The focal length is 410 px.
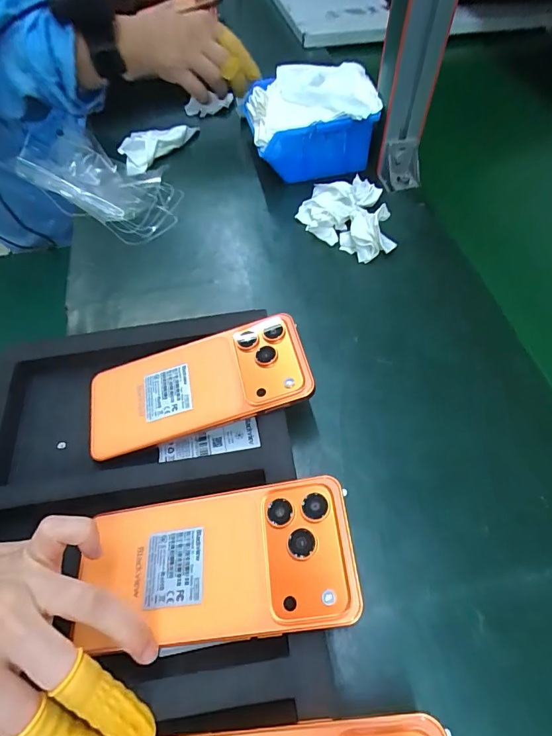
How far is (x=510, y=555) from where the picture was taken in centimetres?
25.6

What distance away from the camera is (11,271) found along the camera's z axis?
83.6 centimetres

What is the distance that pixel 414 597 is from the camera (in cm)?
24.8

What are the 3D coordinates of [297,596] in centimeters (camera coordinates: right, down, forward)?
(1.1, 12.0, 21.6)

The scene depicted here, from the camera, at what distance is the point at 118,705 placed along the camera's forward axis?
0.610 feet

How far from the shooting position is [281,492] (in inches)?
9.70

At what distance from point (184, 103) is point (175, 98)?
0.014 metres

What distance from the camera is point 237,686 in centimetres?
20.7

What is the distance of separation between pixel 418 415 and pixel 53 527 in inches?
9.90

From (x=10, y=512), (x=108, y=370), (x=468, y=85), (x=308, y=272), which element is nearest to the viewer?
(x=10, y=512)

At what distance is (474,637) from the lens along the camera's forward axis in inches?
9.26

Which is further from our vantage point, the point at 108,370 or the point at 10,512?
the point at 108,370

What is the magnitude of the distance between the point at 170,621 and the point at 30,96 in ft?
1.879

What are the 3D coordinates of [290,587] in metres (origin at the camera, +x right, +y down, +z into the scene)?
(0.008, 0.116, 0.219)

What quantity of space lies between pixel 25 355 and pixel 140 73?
1.370 feet

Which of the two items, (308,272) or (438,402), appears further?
(308,272)

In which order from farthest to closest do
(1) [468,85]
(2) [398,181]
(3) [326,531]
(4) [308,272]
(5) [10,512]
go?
(1) [468,85]
(2) [398,181]
(4) [308,272]
(5) [10,512]
(3) [326,531]

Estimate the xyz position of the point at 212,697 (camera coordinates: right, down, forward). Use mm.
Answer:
(-31, 163, 205)

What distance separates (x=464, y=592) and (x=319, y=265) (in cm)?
29.7

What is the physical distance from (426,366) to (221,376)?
0.170 meters

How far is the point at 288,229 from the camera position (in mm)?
443

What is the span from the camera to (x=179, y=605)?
8.97 inches

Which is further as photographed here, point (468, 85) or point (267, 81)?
point (468, 85)
